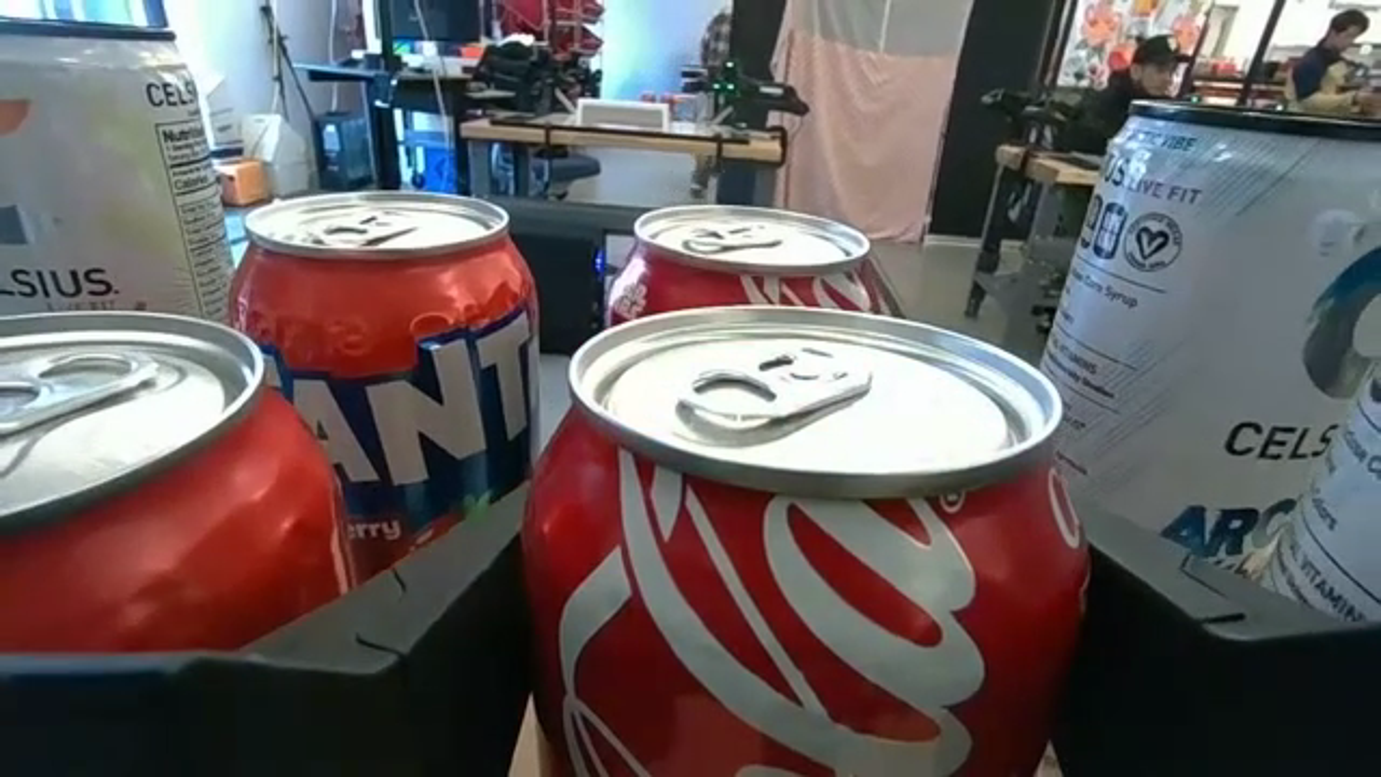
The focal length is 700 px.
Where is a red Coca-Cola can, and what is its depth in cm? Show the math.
Pixel: (721, 255)
Edges: (624, 266), (868, 257)
Apparent size = √((868 - 624)² + (266 - 257)²) = 244 px
Actual size ≈ 5.4 cm
Distance from the camera = focal length · actual size / apparent size = 700 · 5.4 / 244 = 15.5 cm
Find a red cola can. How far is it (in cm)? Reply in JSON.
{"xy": [169, 532], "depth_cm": 6.9}
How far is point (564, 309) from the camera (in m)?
2.82
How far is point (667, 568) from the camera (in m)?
0.07
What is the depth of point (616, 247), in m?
3.03
